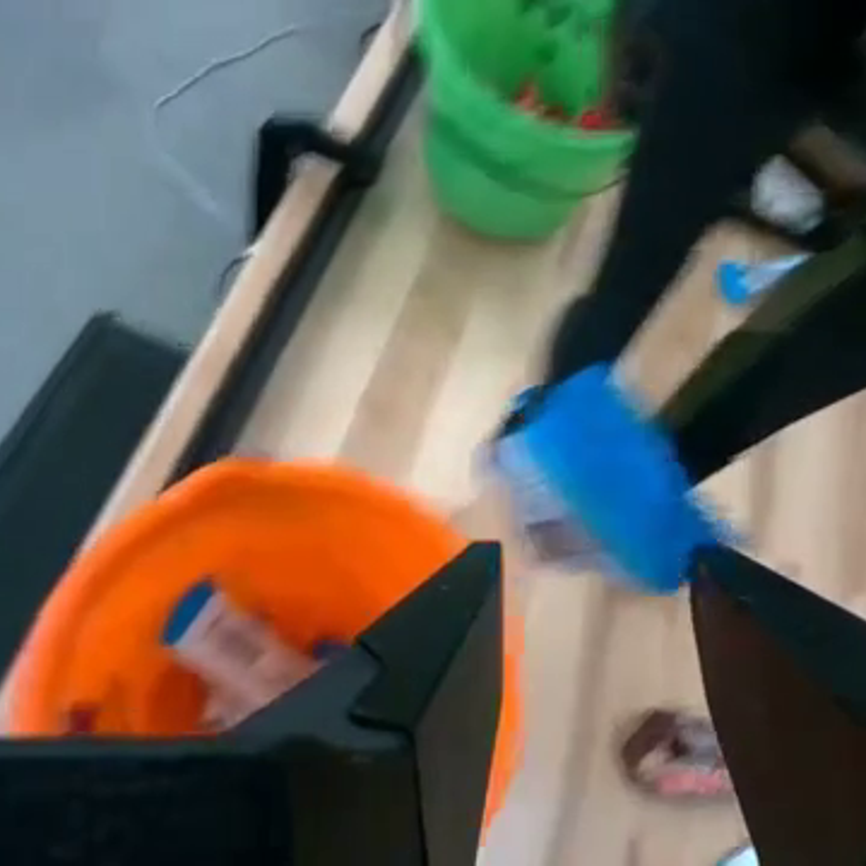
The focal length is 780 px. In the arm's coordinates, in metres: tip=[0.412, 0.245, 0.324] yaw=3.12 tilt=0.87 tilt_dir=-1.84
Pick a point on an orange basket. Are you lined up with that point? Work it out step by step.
Orange basket: at (309, 540)
Spot straight below the gripper: (603, 576)
Gap right in the image ~ -0.043 m
Gap up in the image ~ 0.084 m
Image right, in the arm's axes = (cos(yaw), sin(yaw)) = (cos(3.12), sin(3.12)) = (-1.000, 0.022)
Image up, in the arm's axes = (-sin(yaw), cos(yaw)) = (-0.022, -1.000)
Move = gap right * image right + gap up * image up = -0.043 * (-1.000, 0.022) + 0.084 * (-0.022, -1.000) = (0.041, -0.085) m
Target = tip + move = (0.412, 0.245) + (0.041, -0.085) = (0.453, 0.160) m
Distance to move = sqrt(0.041**2 + (-0.085)**2) = 0.094 m
Lined up (within 0.02 m)? 0.094 >= 0.02, so no
